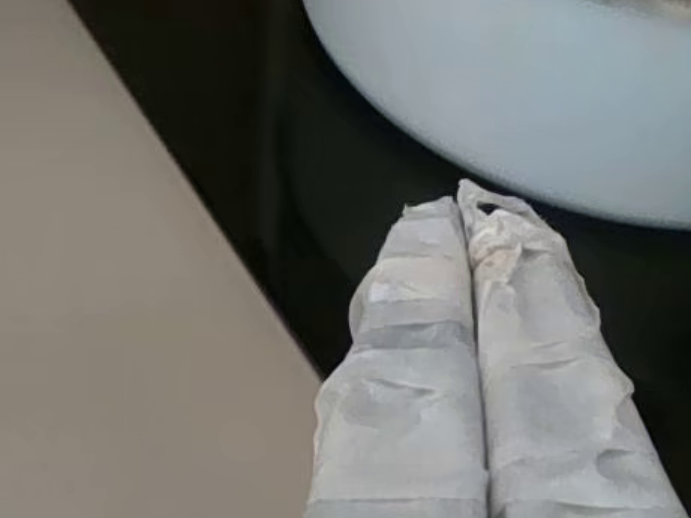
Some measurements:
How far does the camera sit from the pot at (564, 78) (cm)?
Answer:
Maybe 36.4 cm.
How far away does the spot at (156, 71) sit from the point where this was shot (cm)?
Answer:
The depth is 44.2 cm.
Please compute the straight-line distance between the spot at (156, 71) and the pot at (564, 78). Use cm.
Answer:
They're about 18.6 cm apart.
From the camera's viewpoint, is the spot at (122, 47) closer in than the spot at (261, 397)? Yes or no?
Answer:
no
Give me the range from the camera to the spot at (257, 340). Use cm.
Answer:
Its depth is about 34.4 cm.
